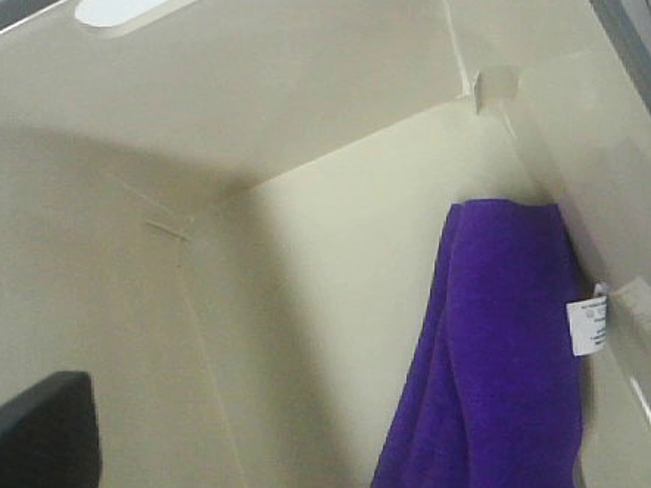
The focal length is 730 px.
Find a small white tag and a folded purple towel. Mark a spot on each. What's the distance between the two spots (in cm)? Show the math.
Small white tag: at (588, 325), depth ≈ 35.6 cm
Folded purple towel: at (494, 379), depth ≈ 34.6 cm
Difference in the image plane ≈ 5.3 cm
Depth difference = 35.6 - 34.6 = 1.0 cm
Distance = sqrt(difference in the image plane^2 + depth difference^2) = sqrt(5.3^2 + 1.0^2) = 5.4 cm
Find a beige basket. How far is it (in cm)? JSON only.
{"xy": [208, 121], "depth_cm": 35.7}
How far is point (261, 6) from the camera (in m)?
0.29
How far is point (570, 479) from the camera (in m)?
0.36
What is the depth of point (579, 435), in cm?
36.1
